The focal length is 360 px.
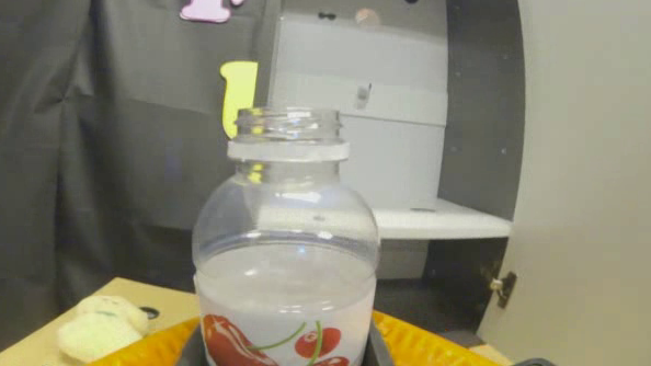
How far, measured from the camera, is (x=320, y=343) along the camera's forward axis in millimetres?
93

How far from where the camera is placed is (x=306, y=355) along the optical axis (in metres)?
0.092

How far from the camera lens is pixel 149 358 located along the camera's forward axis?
94 millimetres

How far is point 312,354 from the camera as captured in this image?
93 mm

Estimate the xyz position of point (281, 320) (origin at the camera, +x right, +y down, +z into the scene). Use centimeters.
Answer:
(-1.1, 4.3, 8.9)

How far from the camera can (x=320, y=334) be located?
0.092 m

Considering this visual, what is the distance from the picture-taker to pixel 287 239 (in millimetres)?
95

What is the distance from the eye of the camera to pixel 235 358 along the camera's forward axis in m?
0.094

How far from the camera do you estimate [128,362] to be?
8.8 cm

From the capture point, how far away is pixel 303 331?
9.1 centimetres
